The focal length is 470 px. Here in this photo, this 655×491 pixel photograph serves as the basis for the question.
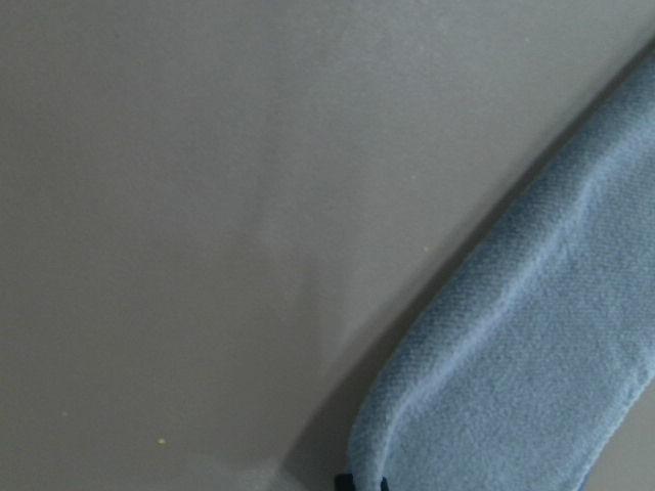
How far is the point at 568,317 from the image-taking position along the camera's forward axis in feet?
0.62

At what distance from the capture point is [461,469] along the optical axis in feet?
0.59

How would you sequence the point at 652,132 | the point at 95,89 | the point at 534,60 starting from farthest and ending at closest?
the point at 652,132
the point at 534,60
the point at 95,89

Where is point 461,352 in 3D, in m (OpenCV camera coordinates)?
(0.048, 0.038, 0.170)

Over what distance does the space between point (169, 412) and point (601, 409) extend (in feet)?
0.59

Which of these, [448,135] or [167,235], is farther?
[448,135]

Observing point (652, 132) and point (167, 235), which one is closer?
point (167, 235)

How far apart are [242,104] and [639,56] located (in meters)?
0.16

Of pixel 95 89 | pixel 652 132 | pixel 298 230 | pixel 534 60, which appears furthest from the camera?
pixel 652 132

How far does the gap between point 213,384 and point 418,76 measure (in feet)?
0.37

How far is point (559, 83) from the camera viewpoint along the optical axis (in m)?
0.17

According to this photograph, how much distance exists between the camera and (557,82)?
0.554 ft

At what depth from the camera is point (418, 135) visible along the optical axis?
150mm

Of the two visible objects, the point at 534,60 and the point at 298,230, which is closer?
the point at 298,230

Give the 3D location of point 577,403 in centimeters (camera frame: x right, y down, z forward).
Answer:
(10.5, 6.6, 19.9)

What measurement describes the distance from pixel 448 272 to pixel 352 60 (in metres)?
0.08

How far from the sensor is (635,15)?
7.07 inches

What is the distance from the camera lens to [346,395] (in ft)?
0.52

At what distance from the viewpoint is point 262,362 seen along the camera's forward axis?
0.14 meters

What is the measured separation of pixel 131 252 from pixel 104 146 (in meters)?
0.03

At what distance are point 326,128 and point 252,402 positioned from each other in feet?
0.28

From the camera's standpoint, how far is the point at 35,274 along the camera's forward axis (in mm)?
115

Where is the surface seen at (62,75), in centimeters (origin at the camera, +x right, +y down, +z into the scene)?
(-6.2, -4.0, 11.0)
